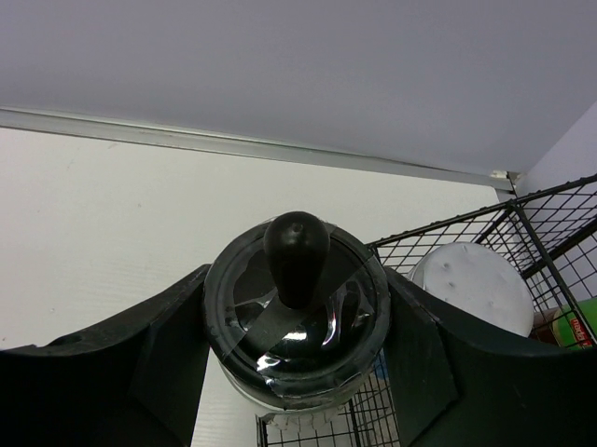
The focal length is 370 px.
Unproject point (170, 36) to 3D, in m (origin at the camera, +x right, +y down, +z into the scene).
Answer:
(-0.131, -0.194, 0.381)

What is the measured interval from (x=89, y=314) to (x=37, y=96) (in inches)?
12.07

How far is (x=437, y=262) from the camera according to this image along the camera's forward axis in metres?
0.180

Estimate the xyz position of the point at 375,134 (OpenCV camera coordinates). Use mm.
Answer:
(104, -114, 478)

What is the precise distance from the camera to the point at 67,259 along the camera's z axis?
1.152 feet

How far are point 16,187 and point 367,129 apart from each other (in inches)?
16.06

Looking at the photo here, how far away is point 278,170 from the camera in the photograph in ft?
1.485

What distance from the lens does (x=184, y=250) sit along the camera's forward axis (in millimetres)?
374

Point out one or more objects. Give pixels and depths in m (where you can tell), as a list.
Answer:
- black-lidded jar (280, 326): 0.113 m
- wire basket (448, 223)

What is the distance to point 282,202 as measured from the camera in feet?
1.396

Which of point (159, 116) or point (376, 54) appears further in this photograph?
point (159, 116)

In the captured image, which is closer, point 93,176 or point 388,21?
point 388,21

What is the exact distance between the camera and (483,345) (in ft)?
0.220

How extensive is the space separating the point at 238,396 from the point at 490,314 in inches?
8.57

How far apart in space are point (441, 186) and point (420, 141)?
0.217 ft

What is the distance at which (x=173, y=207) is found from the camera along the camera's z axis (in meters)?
0.402

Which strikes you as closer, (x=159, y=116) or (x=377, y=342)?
(x=377, y=342)

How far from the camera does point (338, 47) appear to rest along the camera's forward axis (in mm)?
381
